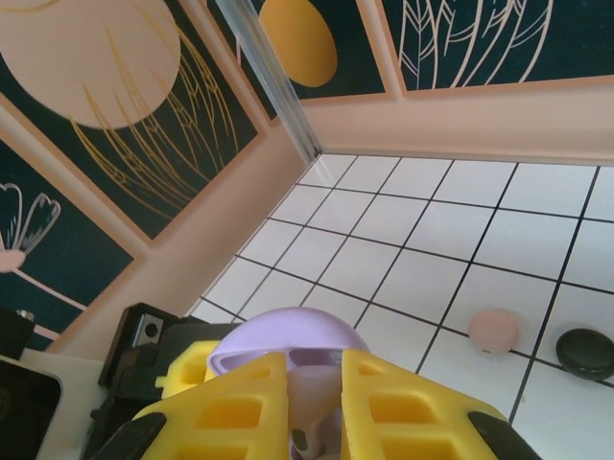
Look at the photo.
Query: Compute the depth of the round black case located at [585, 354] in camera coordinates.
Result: In camera coordinates, the round black case located at [585, 354] has a depth of 35.0cm.
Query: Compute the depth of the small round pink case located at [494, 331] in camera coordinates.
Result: In camera coordinates, the small round pink case located at [494, 331] has a depth of 40.2cm.
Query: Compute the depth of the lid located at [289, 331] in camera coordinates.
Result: In camera coordinates, the lid located at [289, 331] has a depth of 9.9cm.
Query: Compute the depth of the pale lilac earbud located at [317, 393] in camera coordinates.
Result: In camera coordinates, the pale lilac earbud located at [317, 393] has a depth of 9.2cm.
